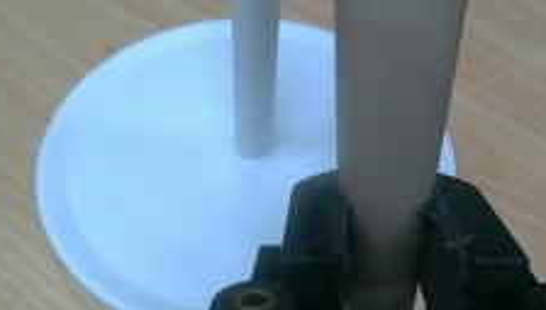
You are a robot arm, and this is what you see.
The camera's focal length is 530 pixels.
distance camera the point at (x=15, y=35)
35.0 cm
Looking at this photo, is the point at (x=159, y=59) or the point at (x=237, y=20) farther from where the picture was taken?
the point at (x=159, y=59)
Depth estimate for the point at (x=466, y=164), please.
28.4 cm
